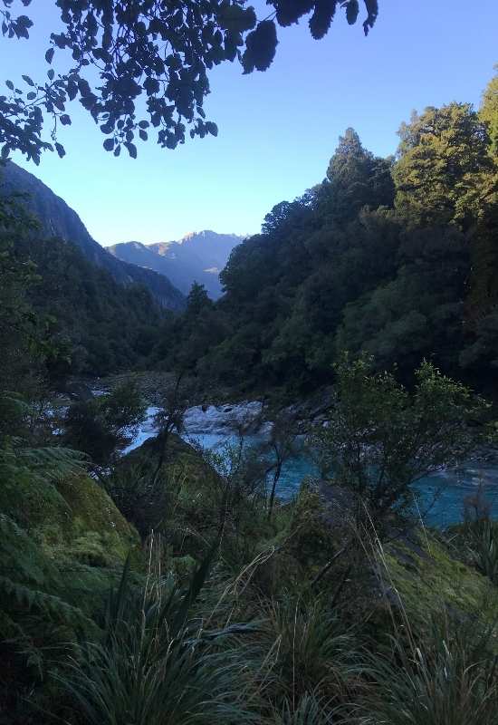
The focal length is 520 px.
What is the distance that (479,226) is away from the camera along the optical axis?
31391 millimetres

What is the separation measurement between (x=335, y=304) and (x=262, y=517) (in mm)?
39207

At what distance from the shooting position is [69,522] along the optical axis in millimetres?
3521

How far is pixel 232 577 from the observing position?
3186 mm

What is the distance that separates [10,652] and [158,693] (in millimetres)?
612

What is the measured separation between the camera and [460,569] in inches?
190

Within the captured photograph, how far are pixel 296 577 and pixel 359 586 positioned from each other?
0.62 m

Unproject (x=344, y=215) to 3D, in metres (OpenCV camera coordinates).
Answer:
(9.75, -15.02, 52.81)

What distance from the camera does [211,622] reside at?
8.77 ft

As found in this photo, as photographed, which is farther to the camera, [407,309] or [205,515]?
[407,309]

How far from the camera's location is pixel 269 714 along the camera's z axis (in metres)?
2.22

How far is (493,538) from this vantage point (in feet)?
20.2

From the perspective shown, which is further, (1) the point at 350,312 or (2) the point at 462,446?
(1) the point at 350,312

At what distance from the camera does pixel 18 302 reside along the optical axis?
10.5 feet

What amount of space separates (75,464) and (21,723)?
1091mm

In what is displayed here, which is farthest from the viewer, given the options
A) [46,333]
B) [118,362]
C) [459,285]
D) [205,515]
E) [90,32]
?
[118,362]

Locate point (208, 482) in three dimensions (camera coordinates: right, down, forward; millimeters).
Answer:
(-652, 1942, 8375)

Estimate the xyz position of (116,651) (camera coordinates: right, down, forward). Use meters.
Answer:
(-0.50, 1.10, 1.97)

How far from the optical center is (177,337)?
72.6 m

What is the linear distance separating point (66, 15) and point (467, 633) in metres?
3.71

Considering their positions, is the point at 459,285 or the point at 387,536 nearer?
the point at 387,536

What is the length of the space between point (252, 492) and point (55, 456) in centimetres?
531

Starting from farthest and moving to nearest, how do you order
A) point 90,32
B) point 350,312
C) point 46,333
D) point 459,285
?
point 350,312 > point 459,285 > point 46,333 > point 90,32
